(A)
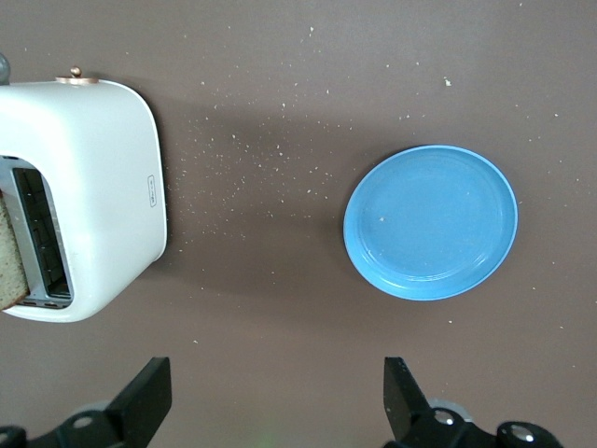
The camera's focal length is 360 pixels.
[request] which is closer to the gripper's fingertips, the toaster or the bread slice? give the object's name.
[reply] toaster
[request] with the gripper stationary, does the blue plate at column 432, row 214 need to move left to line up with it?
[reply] Yes.
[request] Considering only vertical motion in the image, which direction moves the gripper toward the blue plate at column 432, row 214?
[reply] up
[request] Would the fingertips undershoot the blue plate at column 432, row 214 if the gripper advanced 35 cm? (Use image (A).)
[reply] No.
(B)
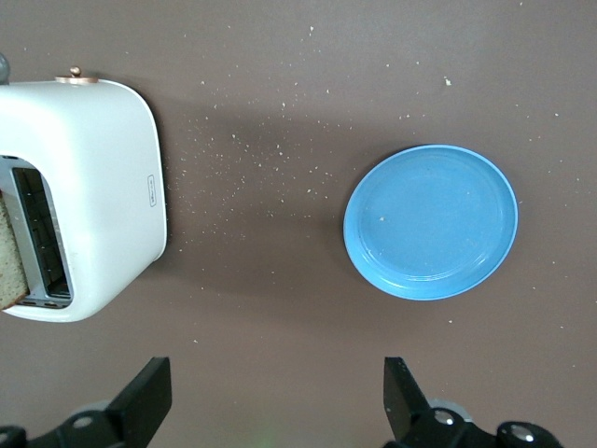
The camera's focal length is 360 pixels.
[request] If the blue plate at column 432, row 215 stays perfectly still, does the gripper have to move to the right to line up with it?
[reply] Yes.
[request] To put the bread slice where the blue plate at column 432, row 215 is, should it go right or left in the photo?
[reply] right
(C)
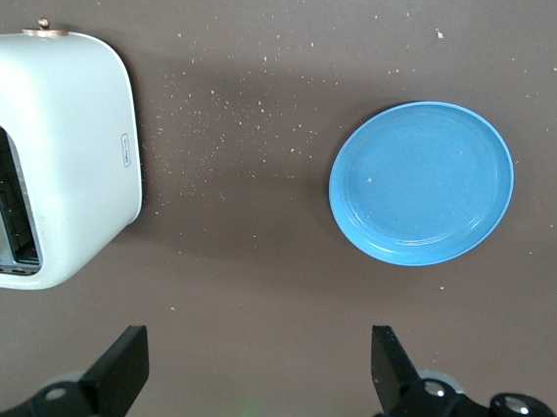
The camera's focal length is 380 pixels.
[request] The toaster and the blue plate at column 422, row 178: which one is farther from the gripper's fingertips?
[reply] blue plate
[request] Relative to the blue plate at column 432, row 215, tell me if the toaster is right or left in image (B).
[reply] left
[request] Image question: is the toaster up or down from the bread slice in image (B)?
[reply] up
